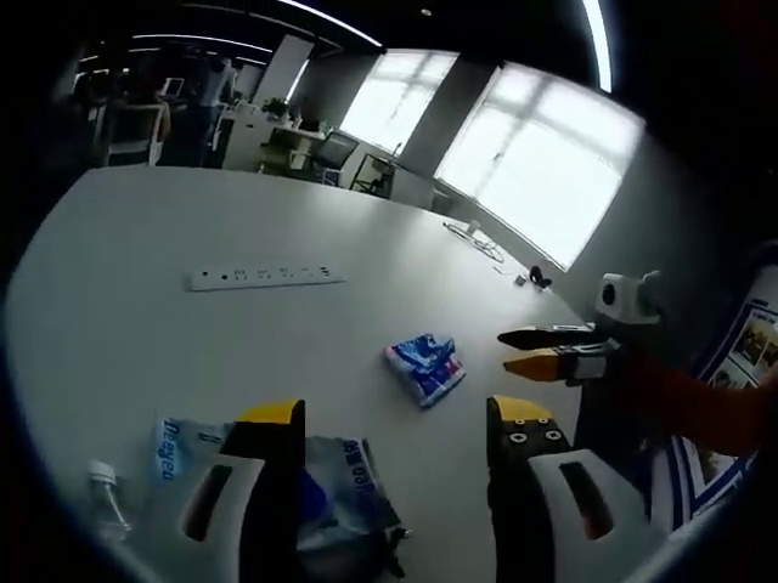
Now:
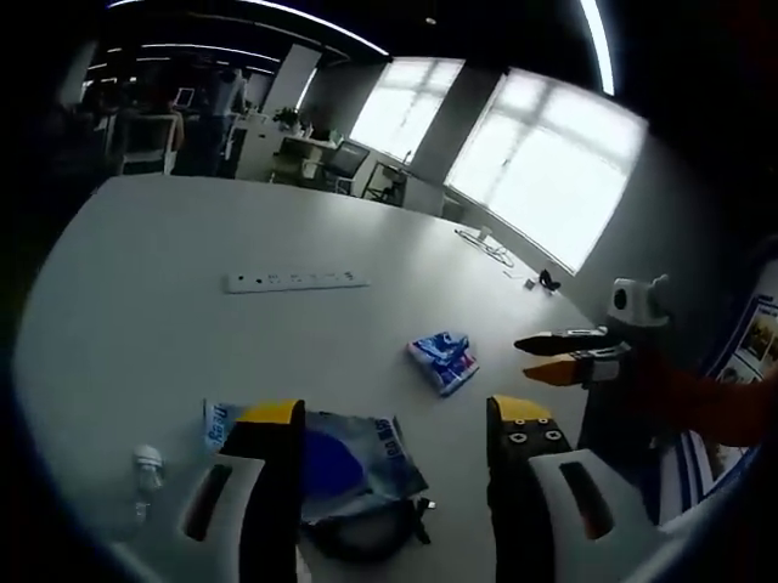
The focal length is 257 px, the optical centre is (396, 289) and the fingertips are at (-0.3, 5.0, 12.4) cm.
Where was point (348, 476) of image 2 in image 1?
[310, 504]
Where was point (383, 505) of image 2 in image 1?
[349, 540]
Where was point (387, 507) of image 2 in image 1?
[353, 542]
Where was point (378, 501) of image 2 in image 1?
[343, 535]
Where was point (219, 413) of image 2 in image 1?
[170, 429]
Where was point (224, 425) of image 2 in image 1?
[176, 442]
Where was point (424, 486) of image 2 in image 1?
[396, 521]
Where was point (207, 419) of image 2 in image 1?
[156, 436]
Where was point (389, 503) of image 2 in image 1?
[356, 537]
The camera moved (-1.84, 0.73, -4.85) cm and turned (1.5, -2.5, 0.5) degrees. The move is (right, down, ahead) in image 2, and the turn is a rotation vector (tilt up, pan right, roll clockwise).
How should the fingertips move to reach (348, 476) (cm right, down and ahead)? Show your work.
Same point in image 1: (310, 504)
Lens distortion: too large to triangulate
Depth by eye ≈ 19.7 cm
Right of the camera ≈ -4.7 cm
Down from the camera ≈ 18.2 cm
Offset = (right, down, depth) - fingertips = (-4.7, 18.2, 19.7) - (-0.3, 5.0, 12.4) = (-4.4, 13.2, 7.3) cm
Would closing now pinch that exact spot? no
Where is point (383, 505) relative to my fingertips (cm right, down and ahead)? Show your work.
Same point in image 1: (349, 540)
Lens distortion: too large to triangulate
Depth by eye ≈ 17.3 cm
Right of the camera ≈ -1.2 cm
Down from the camera ≈ 19.9 cm
Offset = (right, down, depth) - fingertips = (-1.2, 19.9, 17.3) - (-0.3, 5.0, 12.4) = (-0.9, 14.9, 4.9) cm
Would closing now pinch that exact spot? no
